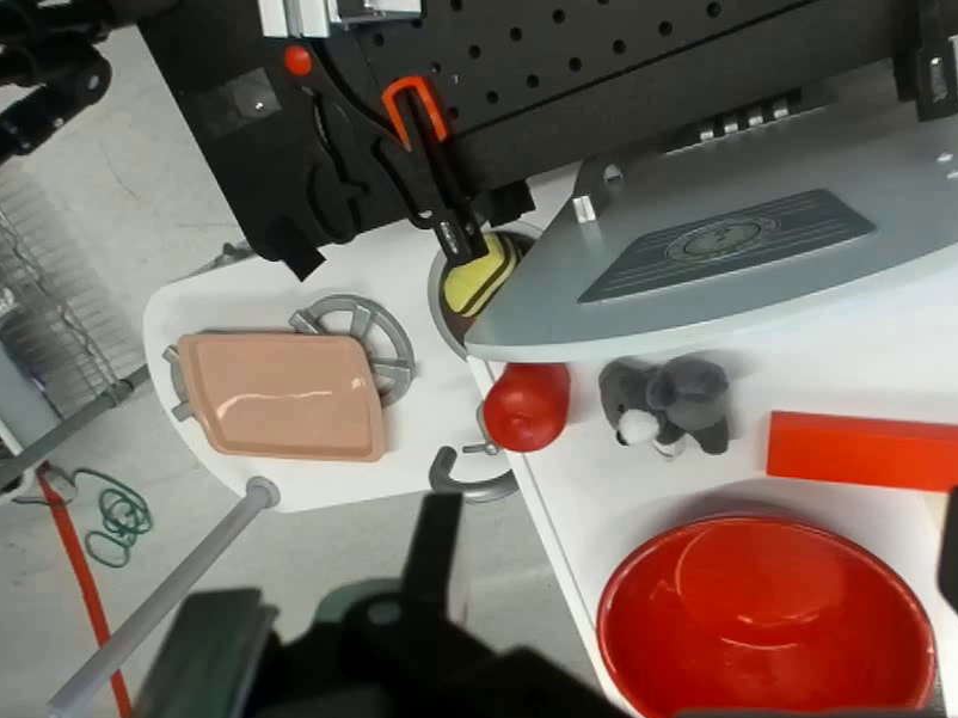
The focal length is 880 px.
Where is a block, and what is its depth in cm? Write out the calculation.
Pixel: (874, 450)
Opposite edges: (871, 485), (877, 419)
Span in the image = √((877 - 871)² + (485 - 419)²) = 66 px
Real span ≈ 3.1 cm
Distance from the camera = focal length · real span / span in the image = 880 · 3.1 / 66 = 41.3 cm
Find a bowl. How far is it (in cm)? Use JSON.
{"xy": [767, 620], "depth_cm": 48.0}
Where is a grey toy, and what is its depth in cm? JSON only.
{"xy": [686, 393], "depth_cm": 38.6}
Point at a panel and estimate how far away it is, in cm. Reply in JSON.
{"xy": [743, 244], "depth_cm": 40.8}
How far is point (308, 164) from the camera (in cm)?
54.8
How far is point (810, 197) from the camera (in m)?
0.43
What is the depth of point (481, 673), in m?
0.10
